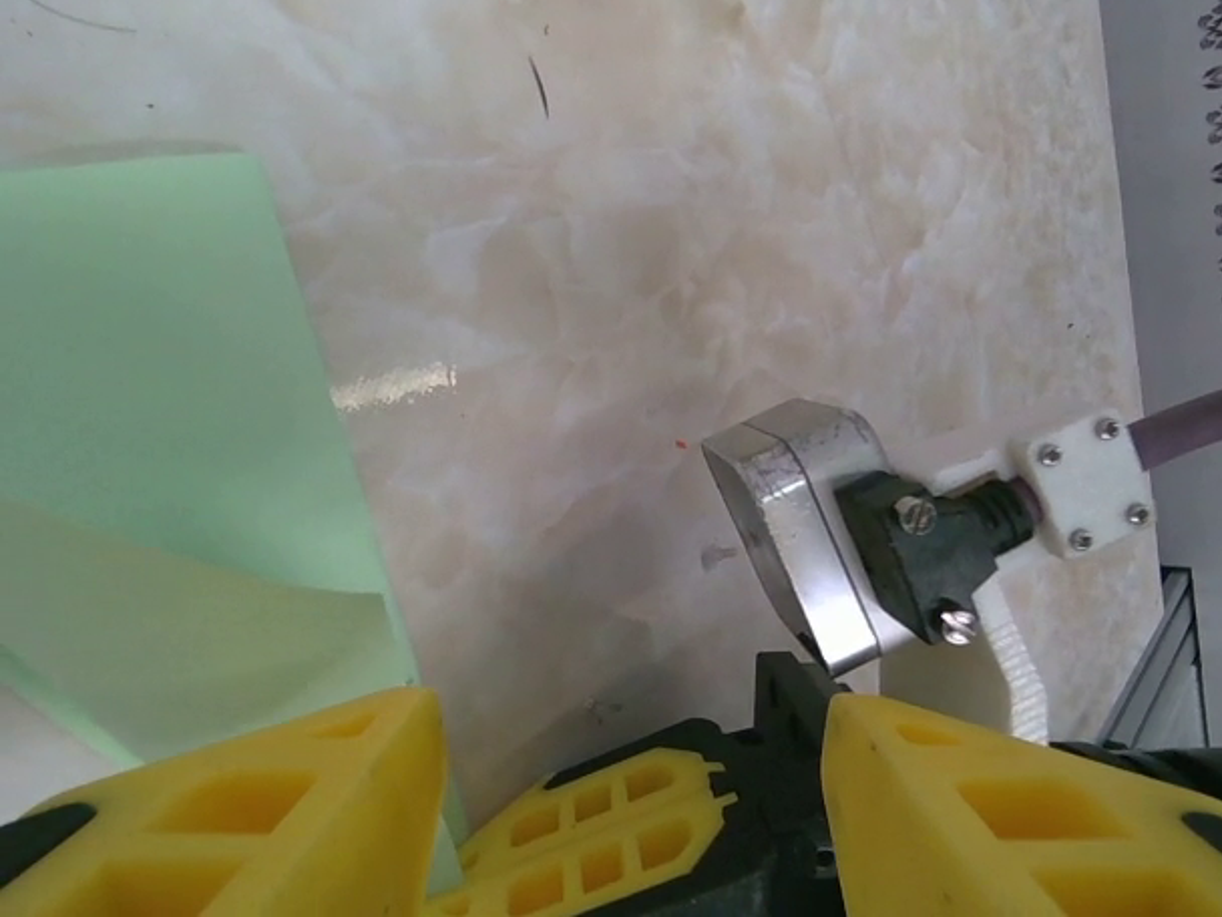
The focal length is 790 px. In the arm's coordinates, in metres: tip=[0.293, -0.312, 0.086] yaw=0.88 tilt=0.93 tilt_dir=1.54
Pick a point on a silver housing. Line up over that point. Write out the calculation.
Silver housing: at (796, 525)
Spot straight below the gripper: (350, 645)
Offset right in the picture ≈ 0.036 m
Offset up in the picture ≈ 0.024 m
Picture right, in the arm's axes = (cos(yaw), sin(yaw)) = (cos(0.88), sin(0.88)) = (0.637, 0.771)
Picture up, in the arm's axes = (-sin(yaw), cos(yaw)) = (-0.771, 0.637)
Move = offset right × picture right + offset up × picture up = 0.036 × (0.637, 0.771) + 0.024 × (-0.771, 0.637) = (0.004, 0.043) m
New position = tip + move = (0.293, -0.312) + (0.004, 0.043) = (0.297, -0.269) m
Distance to move = √(0.004² + 0.043²) = 0.043 m
Lined up before moving (within 0.02 m)? 0.043 ≥ 0.02, so no
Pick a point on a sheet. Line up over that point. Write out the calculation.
Sheet: at (141, 395)
Spot straight below the gripper: (350, 645)
Offset right in the picture ≈ -0.035 m
Offset up in the picture ≈ 0.042 m
Picture right, in the arm's axes = (cos(yaw), sin(yaw)) = (cos(0.88), sin(0.88)) = (0.637, 0.771)
Picture up, in the arm's axes = (-sin(yaw), cos(yaw)) = (-0.771, 0.637)
Move = offset right × picture right + offset up × picture up = -0.035 × (0.637, 0.771) + 0.042 × (-0.771, 0.637) = (-0.055, 0.000) m
New position = tip + move = (0.293, -0.312) + (-0.055, 0.000) = (0.238, -0.312) m
Distance to move = √((-0.055)² + 0.000²) = 0.055 m
Lined up before moving (within 0.02 m)? 0.055 ≥ 0.02, so no
